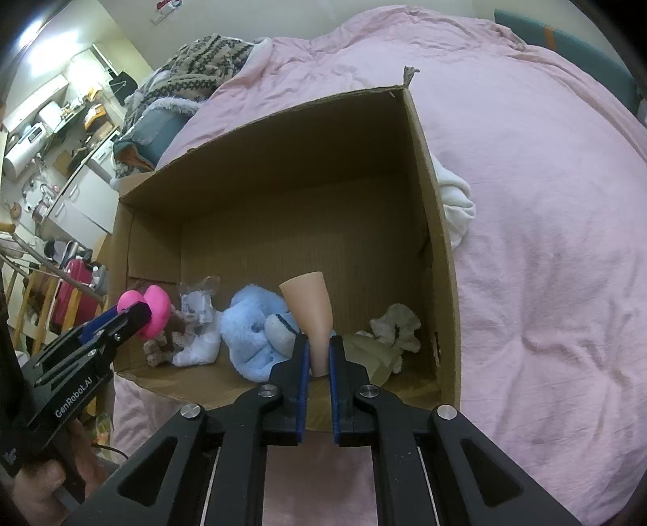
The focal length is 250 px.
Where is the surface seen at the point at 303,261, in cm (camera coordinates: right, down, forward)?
(-1.7, -1.7, 22.6)

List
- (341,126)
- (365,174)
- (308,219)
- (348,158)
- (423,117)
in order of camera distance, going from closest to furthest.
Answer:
1. (341,126)
2. (348,158)
3. (365,174)
4. (308,219)
5. (423,117)

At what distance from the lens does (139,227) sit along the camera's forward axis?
0.718 ft

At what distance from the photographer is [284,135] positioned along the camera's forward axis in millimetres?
151

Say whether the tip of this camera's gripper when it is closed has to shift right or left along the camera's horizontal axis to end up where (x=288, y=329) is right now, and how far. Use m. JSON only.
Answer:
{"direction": "left", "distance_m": 0.023}

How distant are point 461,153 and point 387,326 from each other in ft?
0.807

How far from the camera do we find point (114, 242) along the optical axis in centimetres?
18.7

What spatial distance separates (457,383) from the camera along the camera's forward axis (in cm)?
9.0

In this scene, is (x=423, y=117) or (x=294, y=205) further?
(x=423, y=117)

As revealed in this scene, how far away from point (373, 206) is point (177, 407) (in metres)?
0.295

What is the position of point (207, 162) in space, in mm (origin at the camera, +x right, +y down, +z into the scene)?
(-92, -94, 168)

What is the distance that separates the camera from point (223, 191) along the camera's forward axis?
22.0cm

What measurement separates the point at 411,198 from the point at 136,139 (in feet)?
1.926

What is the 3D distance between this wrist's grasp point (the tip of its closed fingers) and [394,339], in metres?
0.072

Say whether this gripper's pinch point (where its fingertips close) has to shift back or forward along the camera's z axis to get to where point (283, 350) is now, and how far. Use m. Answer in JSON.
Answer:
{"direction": "forward", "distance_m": 0.034}

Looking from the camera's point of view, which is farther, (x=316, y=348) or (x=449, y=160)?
(x=449, y=160)

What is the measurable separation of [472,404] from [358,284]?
135mm

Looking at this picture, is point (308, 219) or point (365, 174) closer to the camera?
point (365, 174)

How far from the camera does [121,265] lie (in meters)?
0.195

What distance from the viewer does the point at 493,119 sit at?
0.867 ft

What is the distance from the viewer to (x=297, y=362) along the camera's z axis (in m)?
0.097

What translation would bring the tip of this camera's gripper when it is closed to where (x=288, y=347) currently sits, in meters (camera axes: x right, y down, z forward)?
(-0.023, 0.008, 0.032)

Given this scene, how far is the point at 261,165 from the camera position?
0.186m

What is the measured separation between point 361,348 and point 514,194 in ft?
0.782

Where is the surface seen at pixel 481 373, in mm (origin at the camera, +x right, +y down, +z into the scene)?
(124, 72, 155)

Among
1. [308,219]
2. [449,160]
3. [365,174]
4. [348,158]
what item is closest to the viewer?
[348,158]

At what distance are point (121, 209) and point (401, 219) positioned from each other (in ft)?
0.928
